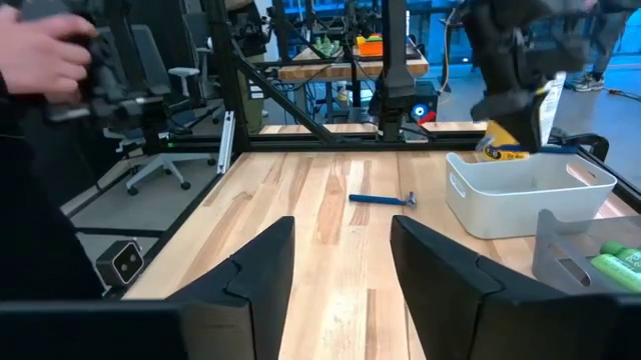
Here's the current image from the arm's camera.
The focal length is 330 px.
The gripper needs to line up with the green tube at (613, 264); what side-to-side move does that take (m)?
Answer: right: 0.326 m
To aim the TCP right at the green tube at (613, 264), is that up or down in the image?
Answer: down
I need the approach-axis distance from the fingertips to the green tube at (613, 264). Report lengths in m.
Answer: around 0.217 m
